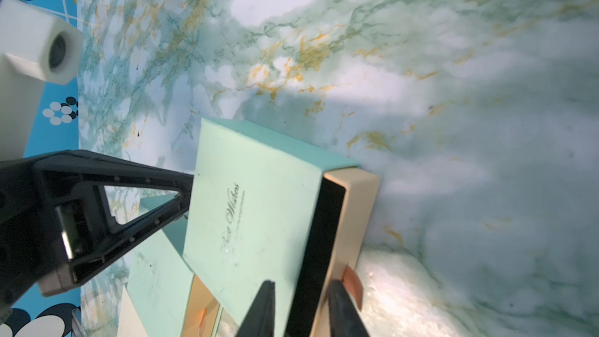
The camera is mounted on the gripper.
How do I get my jaws over to the mint-green cardboard jewelry box seen at (260, 172)? Need all three directions. Report lengths in millimeters.
16 millimeters left, 31 millimeters up and 36 millimeters forward.
